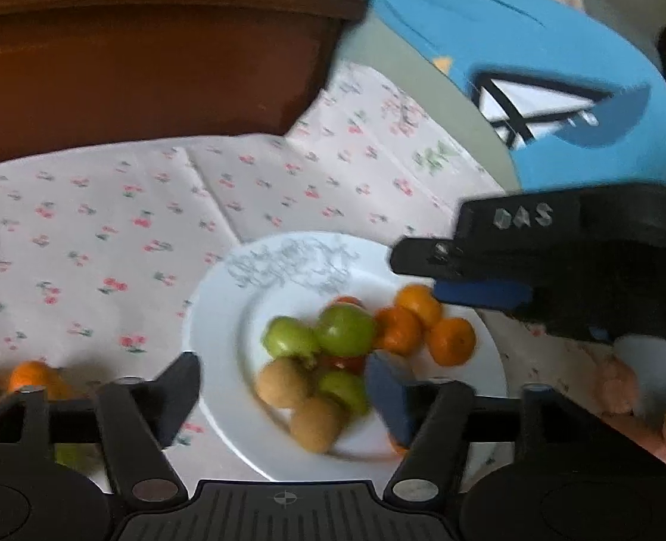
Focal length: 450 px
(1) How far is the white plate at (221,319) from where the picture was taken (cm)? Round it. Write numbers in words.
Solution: twenty-six centimetres
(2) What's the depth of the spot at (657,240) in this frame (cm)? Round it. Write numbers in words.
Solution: nine centimetres
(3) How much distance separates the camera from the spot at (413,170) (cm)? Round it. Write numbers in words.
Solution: thirty-seven centimetres
